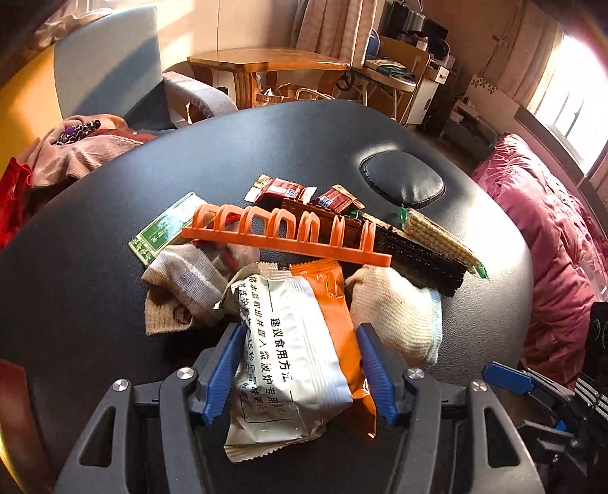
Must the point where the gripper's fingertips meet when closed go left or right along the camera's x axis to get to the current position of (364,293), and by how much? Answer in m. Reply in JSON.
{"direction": "right", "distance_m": 0.041}

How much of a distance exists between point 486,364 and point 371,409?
168 millimetres

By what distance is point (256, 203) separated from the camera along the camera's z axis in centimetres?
21.8

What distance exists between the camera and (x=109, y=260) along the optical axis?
165mm

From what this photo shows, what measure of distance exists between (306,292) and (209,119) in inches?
13.87

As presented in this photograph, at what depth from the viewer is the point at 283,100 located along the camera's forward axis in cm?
70.4

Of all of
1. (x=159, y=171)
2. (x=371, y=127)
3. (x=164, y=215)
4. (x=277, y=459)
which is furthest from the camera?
(x=371, y=127)

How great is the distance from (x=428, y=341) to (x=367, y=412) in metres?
0.063

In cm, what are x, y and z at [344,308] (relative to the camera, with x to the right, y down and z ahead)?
(2.4, 2.3, 12.1)

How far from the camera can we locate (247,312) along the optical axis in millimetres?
106

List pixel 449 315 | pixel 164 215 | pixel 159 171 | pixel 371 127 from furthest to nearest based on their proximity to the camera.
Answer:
pixel 371 127, pixel 159 171, pixel 449 315, pixel 164 215

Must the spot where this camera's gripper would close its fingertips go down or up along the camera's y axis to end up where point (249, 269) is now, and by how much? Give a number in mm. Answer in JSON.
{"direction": "up", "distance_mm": 32}

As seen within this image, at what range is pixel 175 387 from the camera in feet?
0.213

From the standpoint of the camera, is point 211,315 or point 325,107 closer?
point 211,315

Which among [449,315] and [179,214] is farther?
[449,315]

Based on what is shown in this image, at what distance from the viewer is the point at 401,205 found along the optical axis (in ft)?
0.865

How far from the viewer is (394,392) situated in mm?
67

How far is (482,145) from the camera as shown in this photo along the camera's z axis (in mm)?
1439

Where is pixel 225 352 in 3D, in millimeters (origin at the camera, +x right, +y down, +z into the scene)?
(-31, 36, 90)

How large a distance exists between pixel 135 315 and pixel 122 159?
0.815 feet

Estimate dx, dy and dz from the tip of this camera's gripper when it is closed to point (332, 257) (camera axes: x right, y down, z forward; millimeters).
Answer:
(21, -40, 12)

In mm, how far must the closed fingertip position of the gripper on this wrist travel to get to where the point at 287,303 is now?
26

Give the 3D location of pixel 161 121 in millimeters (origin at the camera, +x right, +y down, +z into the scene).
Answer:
(-490, -513, 605)

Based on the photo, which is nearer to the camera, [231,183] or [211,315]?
[211,315]

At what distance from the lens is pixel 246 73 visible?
51.6 cm

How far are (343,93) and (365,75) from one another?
251 mm

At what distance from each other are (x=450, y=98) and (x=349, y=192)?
2270 millimetres
